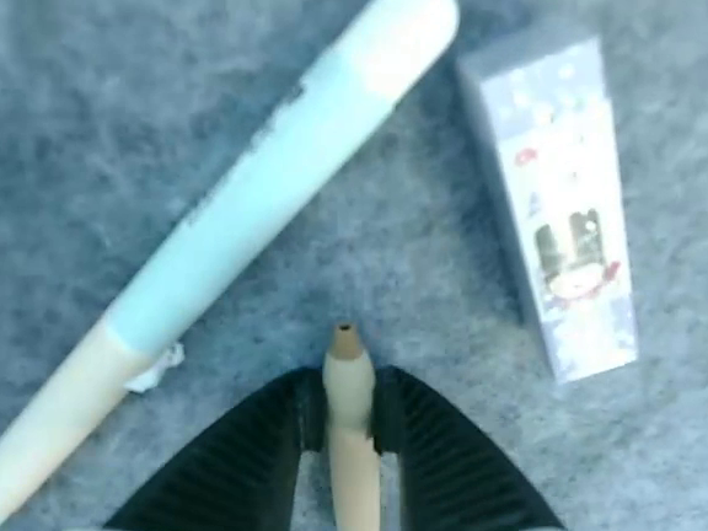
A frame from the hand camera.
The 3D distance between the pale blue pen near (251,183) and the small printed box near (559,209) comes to 4.5 centimetres.
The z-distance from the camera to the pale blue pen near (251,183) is 8.1 centimetres.
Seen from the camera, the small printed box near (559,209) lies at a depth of 8.1 centimetres.
